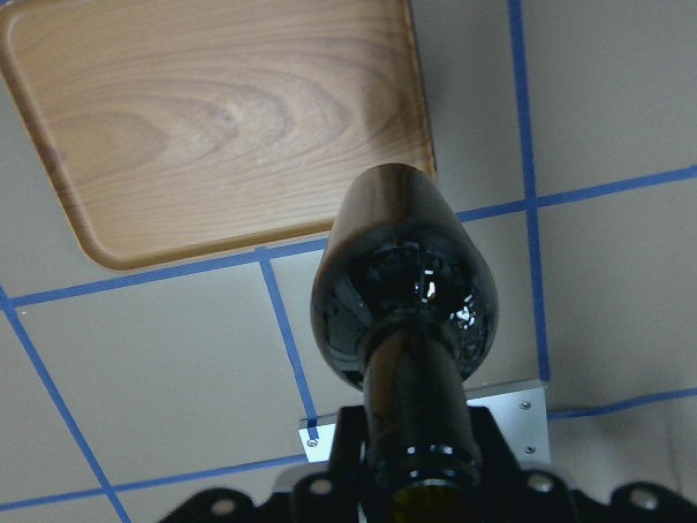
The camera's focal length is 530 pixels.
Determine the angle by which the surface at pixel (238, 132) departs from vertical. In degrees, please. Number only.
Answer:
90
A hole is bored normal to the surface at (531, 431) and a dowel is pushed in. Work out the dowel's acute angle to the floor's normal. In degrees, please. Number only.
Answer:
1
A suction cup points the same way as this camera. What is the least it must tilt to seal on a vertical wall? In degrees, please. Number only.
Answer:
64
